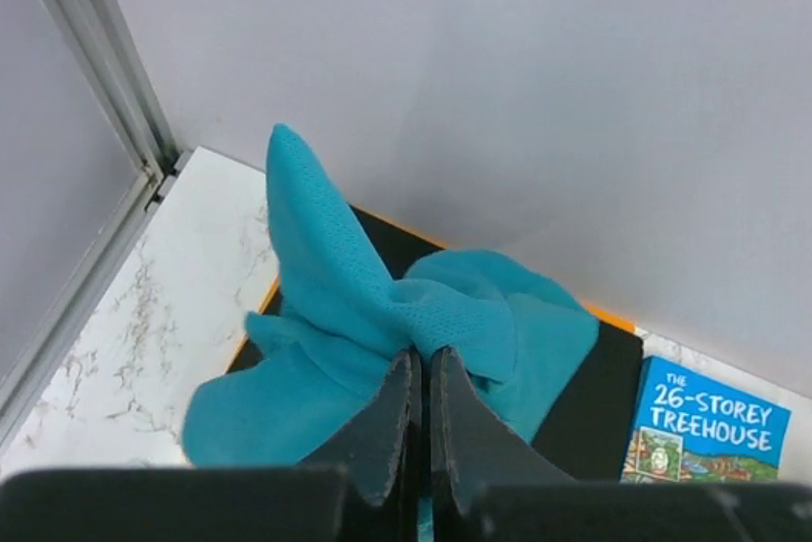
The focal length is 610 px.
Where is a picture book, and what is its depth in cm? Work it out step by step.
Position in the image: (701, 430)
Edge pixels: (636, 418), (781, 447)
Size in pixels = sqrt((781 - 636)^2 + (447 - 418)^2) = 148 px
Actual size: about 13.1 cm
Depth = focal length * actual size / size in pixels = 610 * 13.1 / 148 = 54.0 cm
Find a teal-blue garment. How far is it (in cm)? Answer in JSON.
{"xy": [335, 295], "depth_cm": 15.7}
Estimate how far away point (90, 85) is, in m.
0.452
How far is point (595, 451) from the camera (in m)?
0.492
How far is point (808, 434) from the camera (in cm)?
55.1
